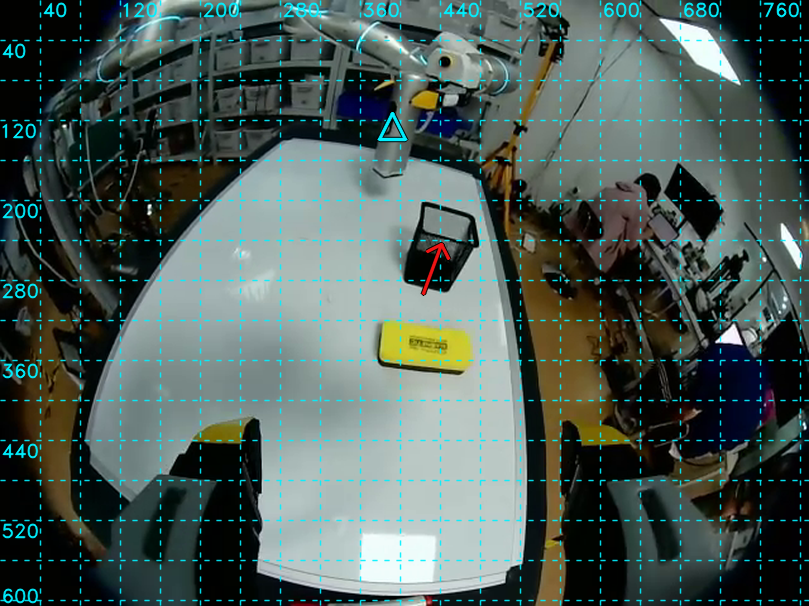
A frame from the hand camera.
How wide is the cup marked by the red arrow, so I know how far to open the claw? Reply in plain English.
Around 7.5 centimeters, I'd say.
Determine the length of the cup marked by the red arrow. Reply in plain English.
Probably 12.0 centimeters.
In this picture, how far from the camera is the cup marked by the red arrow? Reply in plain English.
Depth: 32.5 centimeters.
